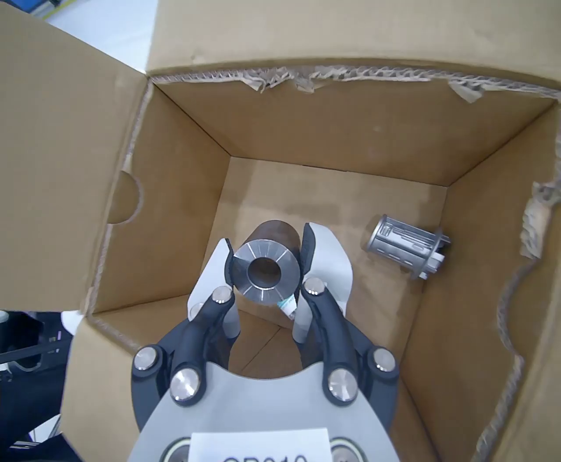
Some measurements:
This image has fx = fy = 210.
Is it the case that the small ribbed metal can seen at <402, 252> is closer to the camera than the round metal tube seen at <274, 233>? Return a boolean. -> False
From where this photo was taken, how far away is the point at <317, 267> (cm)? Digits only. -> 9.6
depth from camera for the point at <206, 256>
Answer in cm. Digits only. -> 32.6
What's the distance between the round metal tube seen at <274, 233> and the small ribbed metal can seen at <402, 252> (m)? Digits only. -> 0.159
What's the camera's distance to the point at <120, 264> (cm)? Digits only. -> 21.1
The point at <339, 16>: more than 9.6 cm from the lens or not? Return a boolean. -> True
